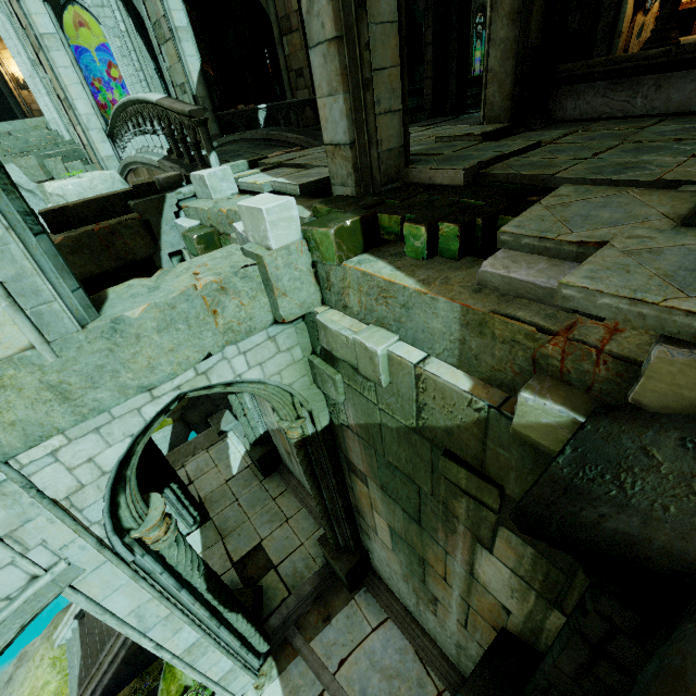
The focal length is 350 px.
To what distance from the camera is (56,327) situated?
107 inches

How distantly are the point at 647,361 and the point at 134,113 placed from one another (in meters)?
12.4

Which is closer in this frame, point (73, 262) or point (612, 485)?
point (612, 485)

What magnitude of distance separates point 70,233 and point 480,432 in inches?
273

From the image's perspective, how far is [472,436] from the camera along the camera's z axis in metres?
2.80

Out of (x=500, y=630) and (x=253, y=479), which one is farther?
(x=253, y=479)

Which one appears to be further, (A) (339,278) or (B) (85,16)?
(B) (85,16)

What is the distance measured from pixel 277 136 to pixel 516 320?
10211 mm

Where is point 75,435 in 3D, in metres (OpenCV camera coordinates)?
(-2.43, 0.78, 3.10)

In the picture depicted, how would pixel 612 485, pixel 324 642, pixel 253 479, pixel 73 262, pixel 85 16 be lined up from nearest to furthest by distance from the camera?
pixel 612 485 → pixel 73 262 → pixel 324 642 → pixel 253 479 → pixel 85 16

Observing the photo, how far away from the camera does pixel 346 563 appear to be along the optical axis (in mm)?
7410

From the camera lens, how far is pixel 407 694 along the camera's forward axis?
21.0ft

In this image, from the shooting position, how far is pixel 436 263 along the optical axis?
9.98ft

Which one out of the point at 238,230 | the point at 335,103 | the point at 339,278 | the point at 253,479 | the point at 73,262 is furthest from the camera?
the point at 253,479

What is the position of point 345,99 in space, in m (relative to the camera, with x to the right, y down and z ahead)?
(-0.03, -2.64, 3.69)

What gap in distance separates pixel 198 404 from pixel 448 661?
15.1 meters

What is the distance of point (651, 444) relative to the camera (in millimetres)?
1514

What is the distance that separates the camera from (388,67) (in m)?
3.69

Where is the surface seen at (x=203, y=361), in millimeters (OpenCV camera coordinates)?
(-1495, 141, 3609)

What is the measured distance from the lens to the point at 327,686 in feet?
21.7

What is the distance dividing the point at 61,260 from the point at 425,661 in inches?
341

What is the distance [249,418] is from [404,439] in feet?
22.4

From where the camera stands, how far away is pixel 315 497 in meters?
6.43
